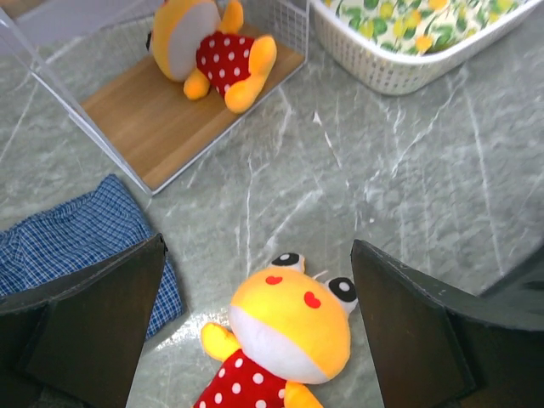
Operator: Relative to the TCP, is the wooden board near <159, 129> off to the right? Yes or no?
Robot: no
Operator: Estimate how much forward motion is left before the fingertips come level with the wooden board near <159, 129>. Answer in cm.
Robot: 28.0
